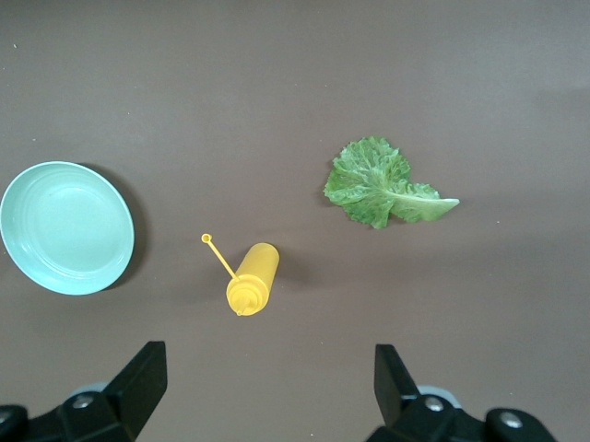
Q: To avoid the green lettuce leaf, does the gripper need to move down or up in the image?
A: Down
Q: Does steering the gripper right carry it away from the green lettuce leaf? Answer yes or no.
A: No
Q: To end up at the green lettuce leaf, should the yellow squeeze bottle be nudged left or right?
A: Right
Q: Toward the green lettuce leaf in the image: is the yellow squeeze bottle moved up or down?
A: Up
